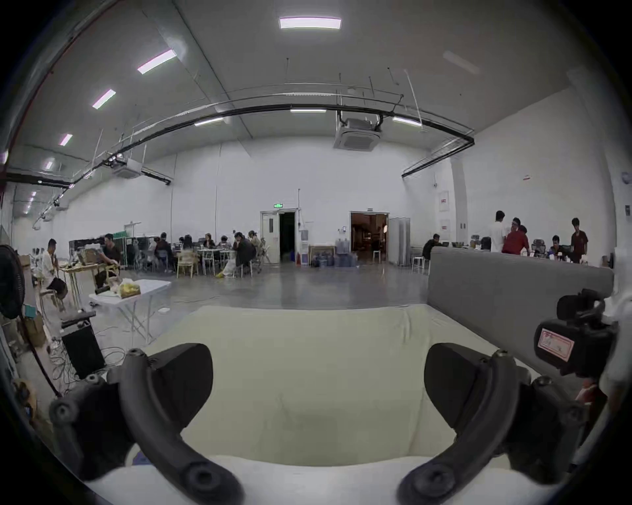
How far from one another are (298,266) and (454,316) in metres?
5.481

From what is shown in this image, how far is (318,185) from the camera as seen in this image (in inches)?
257.35

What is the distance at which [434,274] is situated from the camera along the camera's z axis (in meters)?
1.362

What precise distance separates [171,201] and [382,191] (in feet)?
28.095

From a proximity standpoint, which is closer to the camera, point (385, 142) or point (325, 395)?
point (325, 395)

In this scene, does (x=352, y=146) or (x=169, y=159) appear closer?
(x=352, y=146)

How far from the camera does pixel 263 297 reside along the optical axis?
10.437 feet

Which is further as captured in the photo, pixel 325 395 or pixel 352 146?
pixel 352 146

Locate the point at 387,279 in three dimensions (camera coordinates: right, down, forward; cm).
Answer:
(177.4, 64.6, 441.6)

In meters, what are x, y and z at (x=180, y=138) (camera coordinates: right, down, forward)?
(-5.095, -4.311, 4.964)

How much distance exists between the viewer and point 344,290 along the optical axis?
11.927 ft

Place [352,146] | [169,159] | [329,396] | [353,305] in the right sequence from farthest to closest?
[169,159] > [352,146] > [353,305] > [329,396]

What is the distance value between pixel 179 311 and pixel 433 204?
8416mm

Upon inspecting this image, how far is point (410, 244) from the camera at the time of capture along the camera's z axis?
20.418 feet

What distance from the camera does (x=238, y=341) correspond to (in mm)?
933

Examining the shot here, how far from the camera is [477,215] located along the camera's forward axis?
4.807 metres

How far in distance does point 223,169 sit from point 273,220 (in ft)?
9.557

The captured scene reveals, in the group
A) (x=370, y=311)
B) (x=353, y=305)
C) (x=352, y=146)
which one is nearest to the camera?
(x=370, y=311)

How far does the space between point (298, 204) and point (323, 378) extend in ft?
20.968

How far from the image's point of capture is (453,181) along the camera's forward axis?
536.7cm

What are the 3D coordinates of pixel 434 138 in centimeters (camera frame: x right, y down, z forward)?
(431.2, -419.4, 509.0)

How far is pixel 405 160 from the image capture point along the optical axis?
6312mm

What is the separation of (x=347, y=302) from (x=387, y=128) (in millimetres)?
5922
